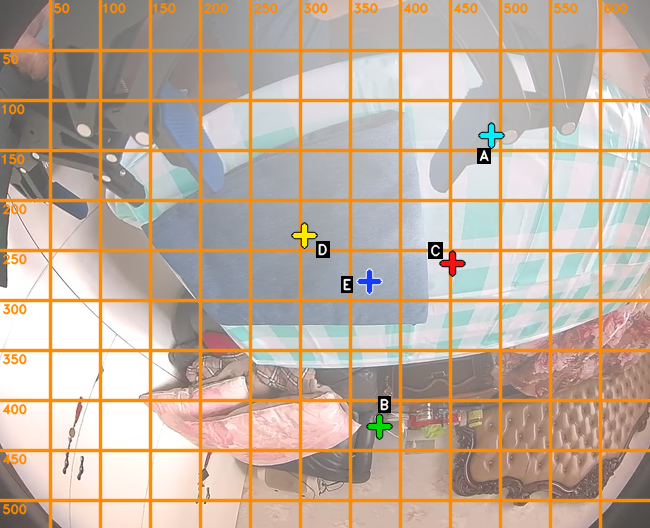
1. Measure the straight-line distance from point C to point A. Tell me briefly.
roughly 11.1 inches
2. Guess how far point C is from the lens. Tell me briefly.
Close to 12.5 inches.
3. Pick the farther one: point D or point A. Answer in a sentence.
Point D is further.
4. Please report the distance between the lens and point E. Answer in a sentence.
Point E sits about 11.9 inches away.
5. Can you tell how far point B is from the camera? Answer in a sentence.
It's roughly 45.1 inches from the lens.
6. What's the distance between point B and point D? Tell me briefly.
~52.5 inches
